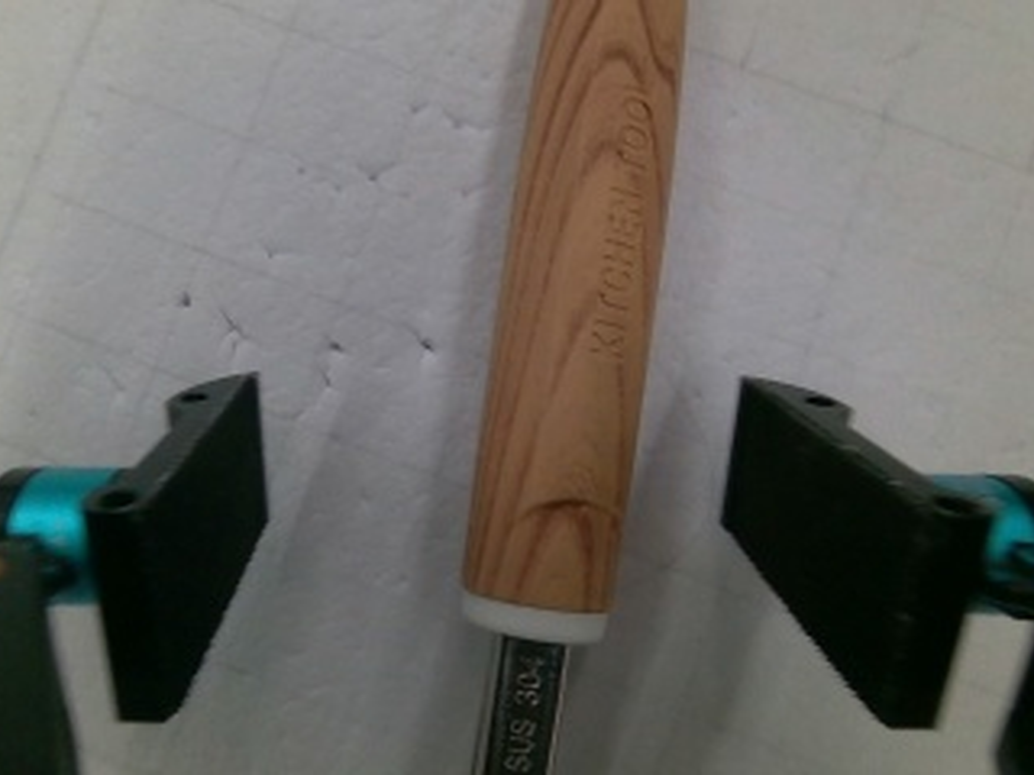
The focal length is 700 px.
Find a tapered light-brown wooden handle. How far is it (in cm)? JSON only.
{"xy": [576, 305], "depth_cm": 8.9}
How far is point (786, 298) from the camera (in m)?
0.110
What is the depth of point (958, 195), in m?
0.110
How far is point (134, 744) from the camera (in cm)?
10.6
